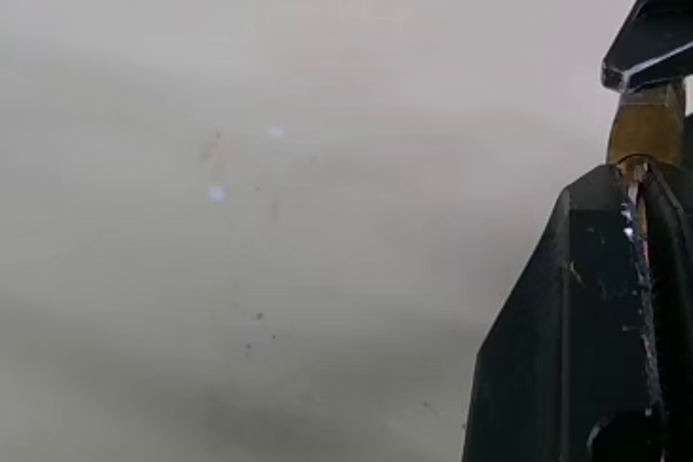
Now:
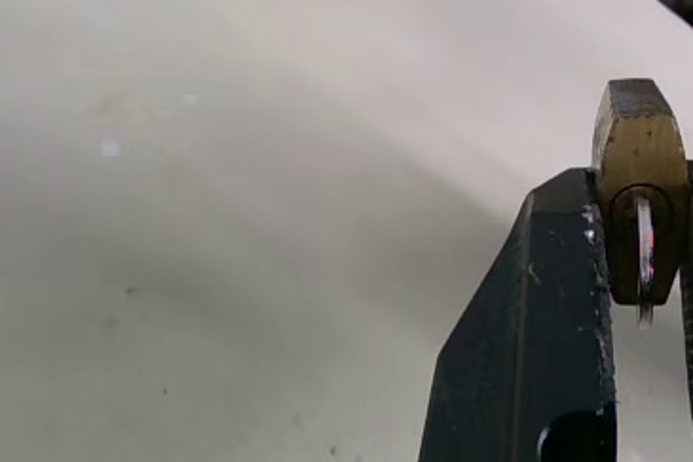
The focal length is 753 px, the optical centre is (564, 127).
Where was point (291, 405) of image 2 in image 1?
[418, 392]
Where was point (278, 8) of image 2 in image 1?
[337, 26]
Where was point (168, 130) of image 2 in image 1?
[261, 164]
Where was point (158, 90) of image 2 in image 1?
[245, 129]
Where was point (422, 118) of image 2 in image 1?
[491, 100]
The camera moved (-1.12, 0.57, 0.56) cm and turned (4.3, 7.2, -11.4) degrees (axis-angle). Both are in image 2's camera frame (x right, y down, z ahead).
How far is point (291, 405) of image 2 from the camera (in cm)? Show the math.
In image 1: (418, 392)
Lens distortion: small
Without the rotation = (418, 392) rotated by (-4.3, -7.2, 11.4) degrees = (252, 422)
Disparity in x = 252 - 291 = -39 px
Pixels from centre = 252 - 564 = -312 px
Depth = (focal length * move right - pixels from centre * move ahead) / disparity = (753 * (-1.12) - (-312) * 0.56) / (-39) = (-843.36 - (-174.72)) / (-39) = -668.64 / (-39) = 17.1 cm
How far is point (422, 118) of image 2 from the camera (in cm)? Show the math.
In image 1: (491, 100)
Lens distortion: small
Without the rotation = (491, 100) rotated by (-4.3, -7.2, 11.4) degrees = (396, 133)
Disparity in x = 396 - 422 = -26 px
Pixels from centre = 396 - 564 = -168 px
Depth = (focal length * move right - pixels from centre * move ahead) / disparity = (753 * (-1.12) - (-168) * 0.56) / (-26) = (-843.36 - (-94.08)) / (-26) = -749.28 / (-26) = 28.8 cm
